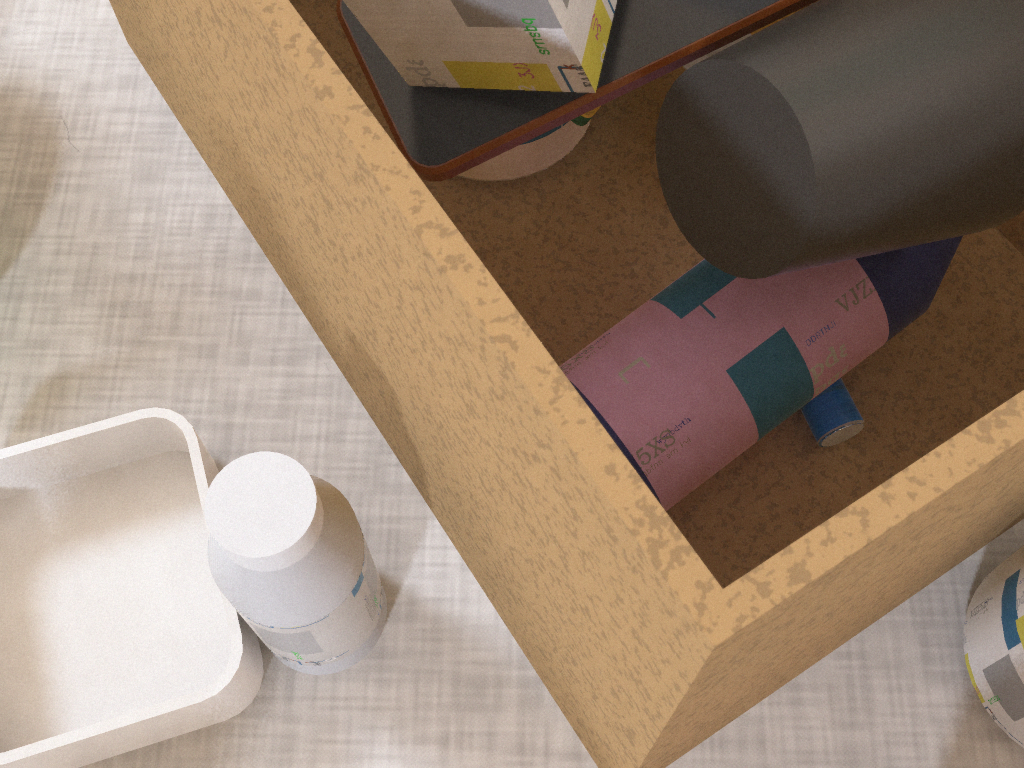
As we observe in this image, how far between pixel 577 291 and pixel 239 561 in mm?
200

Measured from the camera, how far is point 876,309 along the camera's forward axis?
394mm

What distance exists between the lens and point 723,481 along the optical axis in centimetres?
44.1

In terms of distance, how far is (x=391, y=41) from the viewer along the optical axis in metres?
0.326

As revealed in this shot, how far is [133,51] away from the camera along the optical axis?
0.532m

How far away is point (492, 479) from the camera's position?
298 millimetres

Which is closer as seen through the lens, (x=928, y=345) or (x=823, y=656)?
(x=823, y=656)

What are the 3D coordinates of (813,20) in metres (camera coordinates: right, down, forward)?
(0.079, -0.096, 0.318)

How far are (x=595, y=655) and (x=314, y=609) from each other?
9.1cm

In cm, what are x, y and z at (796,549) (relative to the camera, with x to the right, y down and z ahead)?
(4.8, 2.8, 20.5)

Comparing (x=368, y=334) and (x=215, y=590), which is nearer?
(x=368, y=334)

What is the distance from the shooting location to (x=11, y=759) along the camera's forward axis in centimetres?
37.2

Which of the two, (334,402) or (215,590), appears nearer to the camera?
(215,590)

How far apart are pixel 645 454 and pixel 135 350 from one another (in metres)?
0.211

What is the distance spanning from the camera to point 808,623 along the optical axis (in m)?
0.267

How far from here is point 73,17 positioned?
0.542 meters

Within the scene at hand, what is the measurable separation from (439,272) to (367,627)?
196mm

